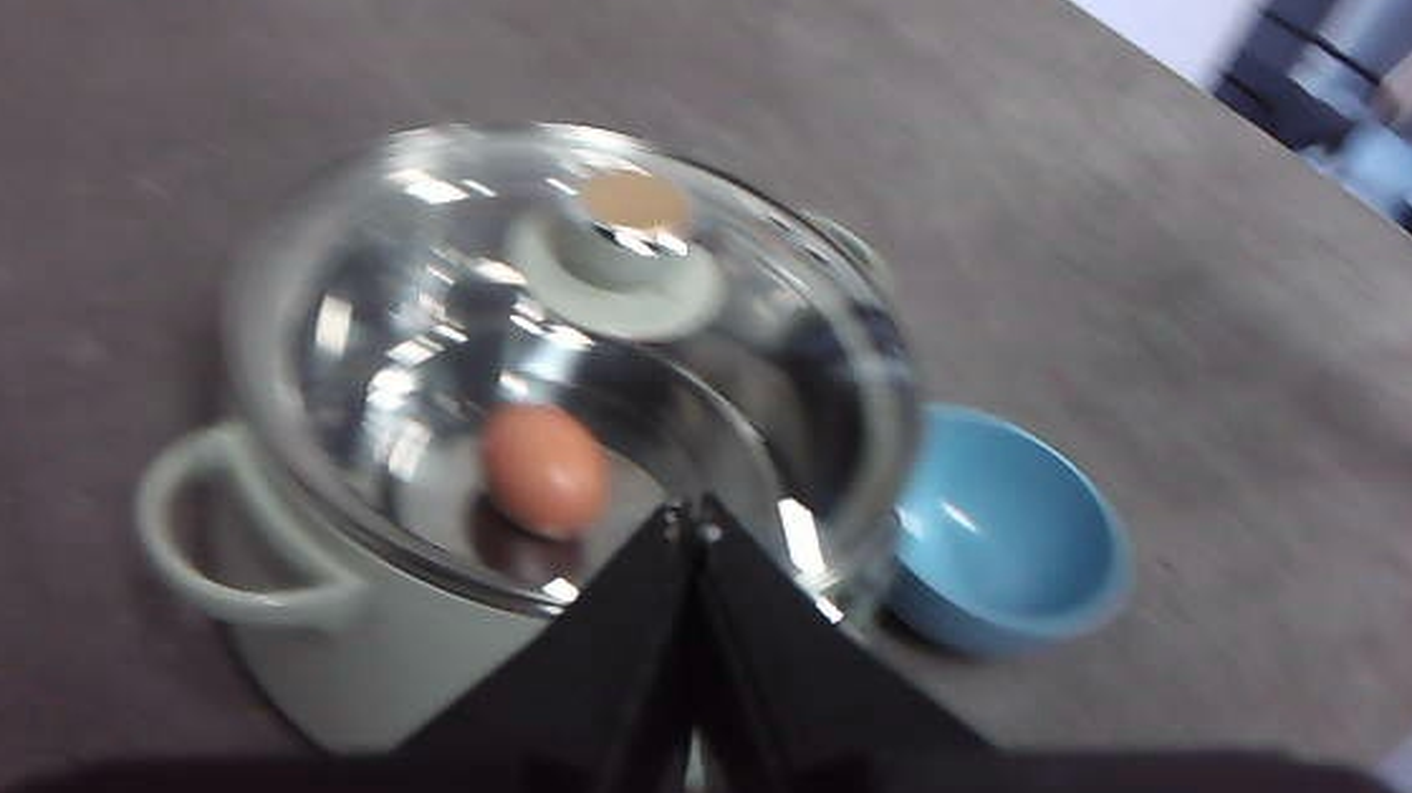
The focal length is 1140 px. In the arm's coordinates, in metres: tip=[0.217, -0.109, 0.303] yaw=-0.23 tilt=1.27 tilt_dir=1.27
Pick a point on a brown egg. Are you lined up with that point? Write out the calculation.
Brown egg: pixel (549, 471)
Spot straight below the gripper: below the picture
Gap right in the picture ≈ -0.004 m
Gap up in the picture ≈ 0.219 m
Picture right, in the arm's axes = (cos(yaw), sin(yaw)) = (cos(-0.23), sin(-0.23)) = (0.974, -0.228)
Picture up, in the arm's axes = (-sin(yaw), cos(yaw)) = (0.228, 0.974)
Move = gap right × picture right + gap up × picture up = -0.004 × (0.974, -0.228) + 0.219 × (0.228, 0.974) = (0.046, 0.214) m
Target = tip + move = (0.217, -0.109) + (0.046, 0.214) = (0.263, 0.105) m
Distance to move = √(0.046² + 0.214²) = 0.219 m
Lined up (within 0.02 m)? 0.219 ≥ 0.02, so no
